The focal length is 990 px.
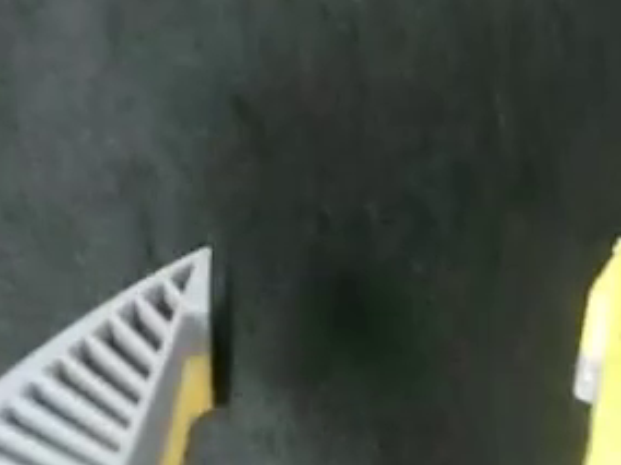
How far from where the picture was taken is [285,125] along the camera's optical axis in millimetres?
145

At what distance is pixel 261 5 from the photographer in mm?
143

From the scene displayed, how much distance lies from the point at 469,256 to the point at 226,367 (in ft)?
0.13

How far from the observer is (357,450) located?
0.486 ft

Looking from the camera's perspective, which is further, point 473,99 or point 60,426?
point 473,99

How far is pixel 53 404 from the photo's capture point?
0.10m

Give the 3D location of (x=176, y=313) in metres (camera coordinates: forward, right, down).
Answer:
(0.117, -0.016, 0.009)

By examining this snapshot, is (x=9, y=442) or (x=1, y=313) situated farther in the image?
(x=1, y=313)

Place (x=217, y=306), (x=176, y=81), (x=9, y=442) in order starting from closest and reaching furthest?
(x=9, y=442) → (x=217, y=306) → (x=176, y=81)

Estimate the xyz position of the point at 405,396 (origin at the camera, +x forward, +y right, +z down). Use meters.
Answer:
(0.148, 0.014, 0.023)

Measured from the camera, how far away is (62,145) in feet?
0.47

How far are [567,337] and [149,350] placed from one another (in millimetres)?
66

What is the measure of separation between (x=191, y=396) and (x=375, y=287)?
1.57 inches

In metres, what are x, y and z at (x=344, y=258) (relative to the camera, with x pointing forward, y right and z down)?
(0.146, 0.005, 0.004)

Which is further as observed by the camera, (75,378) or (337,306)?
(337,306)

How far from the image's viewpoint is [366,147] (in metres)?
0.14

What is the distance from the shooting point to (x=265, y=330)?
0.15m

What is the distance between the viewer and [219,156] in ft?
0.47

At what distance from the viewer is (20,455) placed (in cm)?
9.4

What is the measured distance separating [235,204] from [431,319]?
0.03 m

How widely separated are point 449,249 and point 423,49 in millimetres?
30

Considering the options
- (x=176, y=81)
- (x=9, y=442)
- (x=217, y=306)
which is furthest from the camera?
(x=176, y=81)
